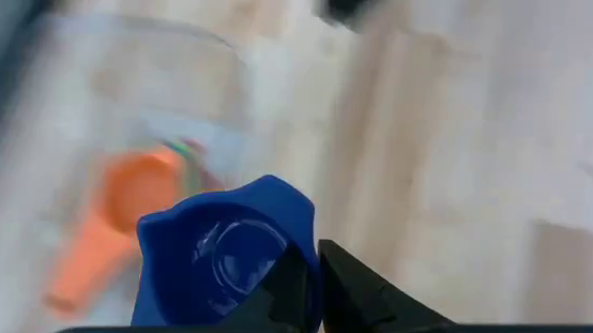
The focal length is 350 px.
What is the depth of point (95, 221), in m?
0.221
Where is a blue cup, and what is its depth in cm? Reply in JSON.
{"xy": [215, 241], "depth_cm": 12.8}
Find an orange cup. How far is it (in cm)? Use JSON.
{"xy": [141, 186], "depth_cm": 23.7}
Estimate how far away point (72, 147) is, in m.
0.321
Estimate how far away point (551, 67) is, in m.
0.283
